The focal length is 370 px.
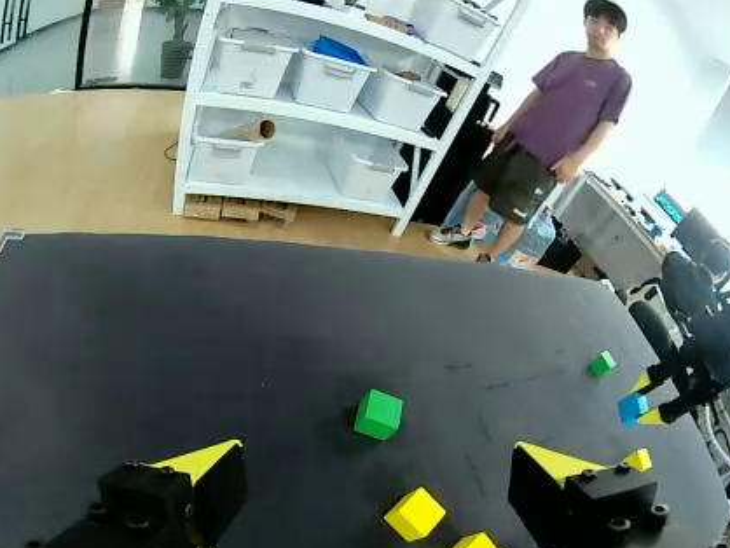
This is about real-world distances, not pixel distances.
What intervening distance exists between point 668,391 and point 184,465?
873 millimetres

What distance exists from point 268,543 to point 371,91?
1587 mm

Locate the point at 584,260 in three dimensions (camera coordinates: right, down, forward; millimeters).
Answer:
(1798, -149, 2653)

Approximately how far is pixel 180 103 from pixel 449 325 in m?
2.66

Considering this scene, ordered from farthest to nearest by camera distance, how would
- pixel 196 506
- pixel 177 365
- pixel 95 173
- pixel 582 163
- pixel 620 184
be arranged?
pixel 620 184, pixel 95 173, pixel 582 163, pixel 177 365, pixel 196 506

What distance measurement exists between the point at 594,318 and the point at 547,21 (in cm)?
198.7

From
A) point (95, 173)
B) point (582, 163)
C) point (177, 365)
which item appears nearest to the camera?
point (177, 365)

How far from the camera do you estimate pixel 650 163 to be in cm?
245.0

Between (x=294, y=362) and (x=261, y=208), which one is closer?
(x=294, y=362)

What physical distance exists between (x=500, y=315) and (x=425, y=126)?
4.896ft

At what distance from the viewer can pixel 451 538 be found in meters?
0.24

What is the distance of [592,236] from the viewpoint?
2644mm

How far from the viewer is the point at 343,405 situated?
30.8 centimetres

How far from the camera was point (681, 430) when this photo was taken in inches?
19.37

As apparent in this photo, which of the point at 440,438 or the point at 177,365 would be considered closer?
the point at 177,365

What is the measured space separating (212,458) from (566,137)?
160.4 centimetres

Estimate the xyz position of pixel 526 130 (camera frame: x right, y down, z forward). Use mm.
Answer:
(698, -651, 1424)

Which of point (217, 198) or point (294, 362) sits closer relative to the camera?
point (294, 362)

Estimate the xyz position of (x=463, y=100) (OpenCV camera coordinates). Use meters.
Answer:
(0.423, -0.776, 1.456)

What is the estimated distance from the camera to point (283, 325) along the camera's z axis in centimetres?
34.8

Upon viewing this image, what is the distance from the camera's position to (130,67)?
2.10m

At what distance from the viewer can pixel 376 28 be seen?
116.2cm

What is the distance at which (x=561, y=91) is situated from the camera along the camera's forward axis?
1257 millimetres
